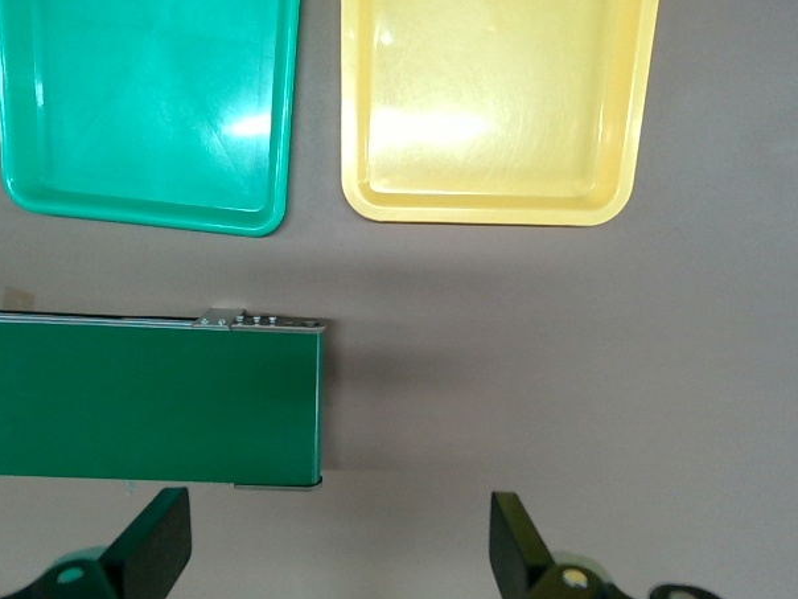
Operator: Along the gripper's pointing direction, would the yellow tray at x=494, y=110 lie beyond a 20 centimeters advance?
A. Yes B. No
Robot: A.
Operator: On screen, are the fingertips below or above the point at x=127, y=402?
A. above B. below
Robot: B.
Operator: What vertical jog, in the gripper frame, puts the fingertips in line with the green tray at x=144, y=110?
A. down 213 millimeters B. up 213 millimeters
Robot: B.
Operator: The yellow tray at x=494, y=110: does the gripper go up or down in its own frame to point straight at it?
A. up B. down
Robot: A.
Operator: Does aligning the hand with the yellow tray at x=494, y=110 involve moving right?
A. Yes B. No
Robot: A.
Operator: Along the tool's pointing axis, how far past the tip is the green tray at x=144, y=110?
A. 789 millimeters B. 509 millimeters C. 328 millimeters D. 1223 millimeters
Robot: C.
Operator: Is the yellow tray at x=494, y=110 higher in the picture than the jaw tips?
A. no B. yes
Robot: B.
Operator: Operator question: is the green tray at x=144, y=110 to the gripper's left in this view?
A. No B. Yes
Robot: B.
